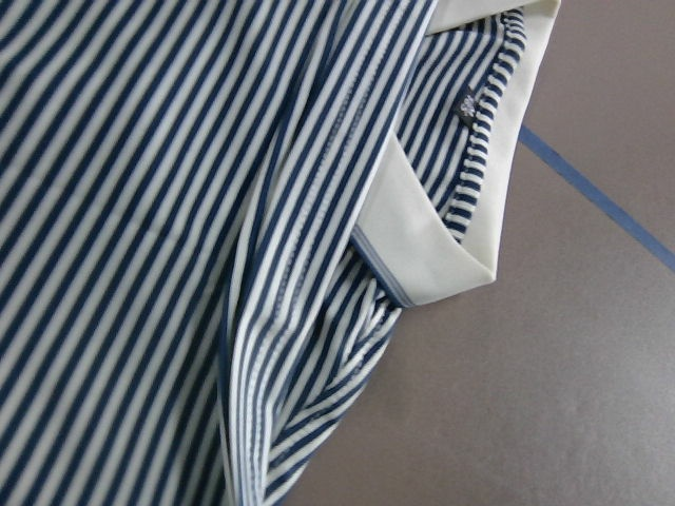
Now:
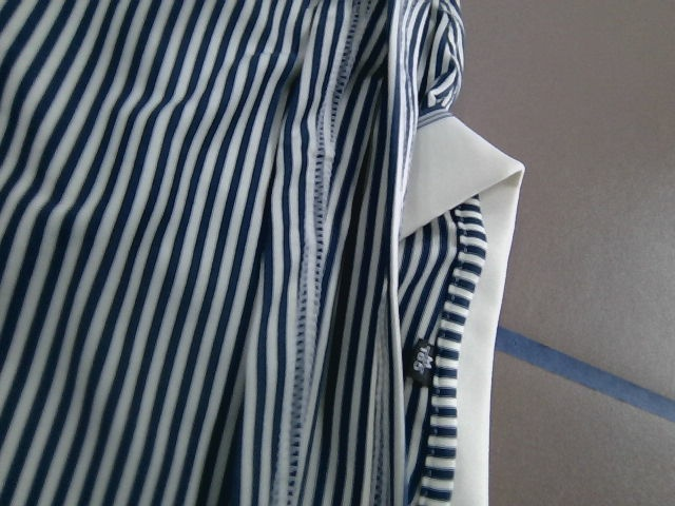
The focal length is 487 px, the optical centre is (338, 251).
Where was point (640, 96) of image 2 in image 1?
out of view
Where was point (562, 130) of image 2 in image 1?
out of view
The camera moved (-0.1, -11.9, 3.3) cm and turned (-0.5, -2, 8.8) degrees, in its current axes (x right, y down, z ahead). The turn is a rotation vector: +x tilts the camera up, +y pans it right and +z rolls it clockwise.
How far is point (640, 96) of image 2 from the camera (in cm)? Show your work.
Match in image 1: out of view, so can't triangulate
Depth ≈ 27.2 cm
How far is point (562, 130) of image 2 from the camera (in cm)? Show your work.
Match in image 1: out of view, so can't triangulate
Depth ≈ 24.0 cm
